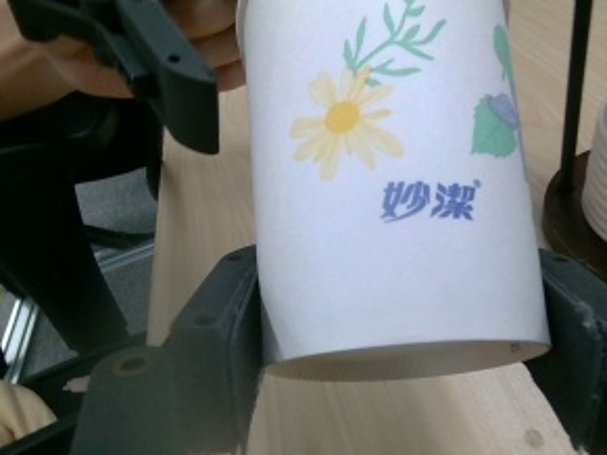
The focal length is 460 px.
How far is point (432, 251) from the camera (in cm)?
6.2
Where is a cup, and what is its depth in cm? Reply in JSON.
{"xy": [399, 259], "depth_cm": 6.2}
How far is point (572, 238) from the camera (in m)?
0.203
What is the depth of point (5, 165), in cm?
31.3
